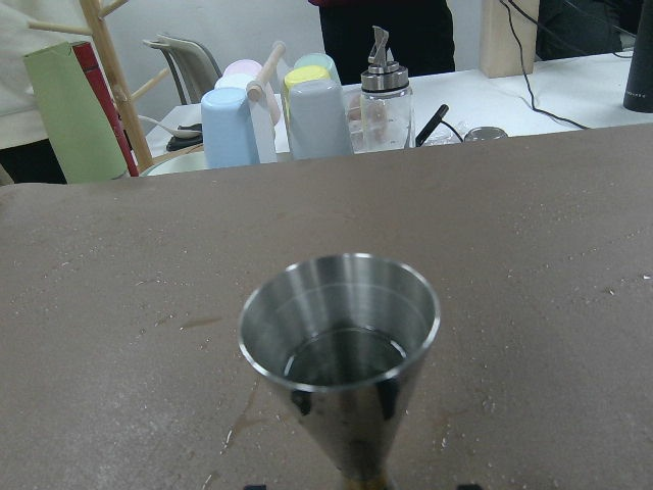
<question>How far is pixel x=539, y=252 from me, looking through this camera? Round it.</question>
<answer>31 centimetres</answer>
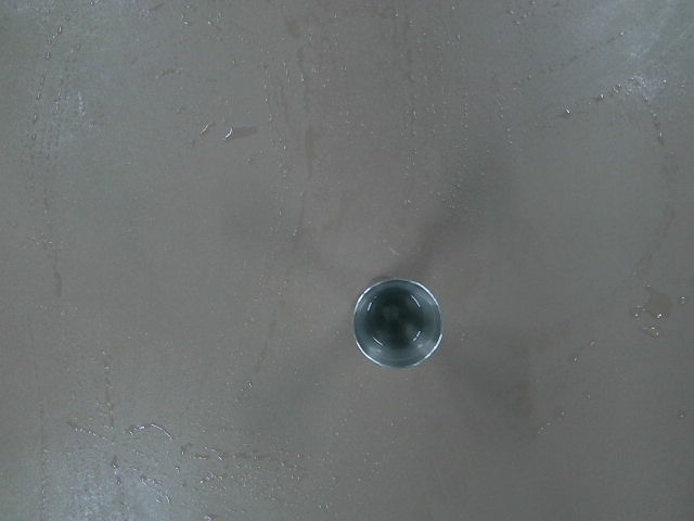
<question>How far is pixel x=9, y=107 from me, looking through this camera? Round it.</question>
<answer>38 centimetres</answer>
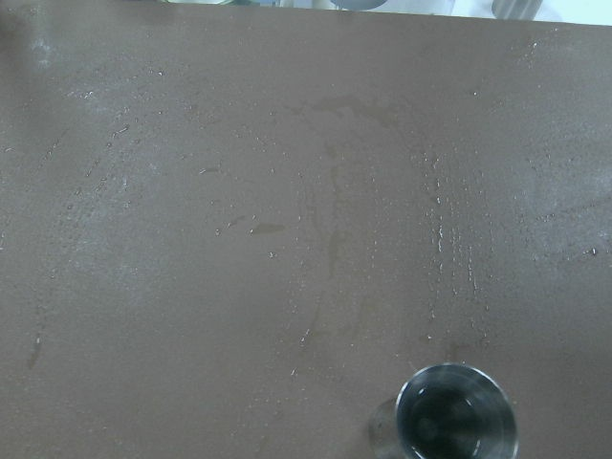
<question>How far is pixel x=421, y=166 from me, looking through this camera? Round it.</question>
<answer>36 centimetres</answer>
